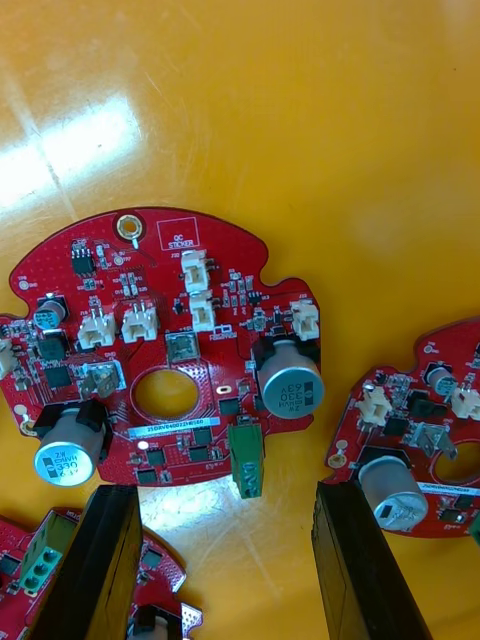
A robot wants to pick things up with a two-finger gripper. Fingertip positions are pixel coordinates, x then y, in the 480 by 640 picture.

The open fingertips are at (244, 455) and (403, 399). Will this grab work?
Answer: No

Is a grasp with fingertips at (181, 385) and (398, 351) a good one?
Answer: Yes

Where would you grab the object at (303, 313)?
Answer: [[200, 325], [362, 398]]

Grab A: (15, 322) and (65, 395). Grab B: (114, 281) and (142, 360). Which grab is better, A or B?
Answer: B

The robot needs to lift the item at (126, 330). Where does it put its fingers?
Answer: [[107, 279], [144, 361]]

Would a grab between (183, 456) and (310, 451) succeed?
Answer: Yes

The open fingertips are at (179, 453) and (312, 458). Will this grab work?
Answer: Yes

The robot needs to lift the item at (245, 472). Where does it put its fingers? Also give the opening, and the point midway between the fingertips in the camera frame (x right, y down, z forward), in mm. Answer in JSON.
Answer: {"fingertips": [[195, 456], [297, 455]], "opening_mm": 32, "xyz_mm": [5, 45, 122]}

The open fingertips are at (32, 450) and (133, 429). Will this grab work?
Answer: Yes

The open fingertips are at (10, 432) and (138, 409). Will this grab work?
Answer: Yes

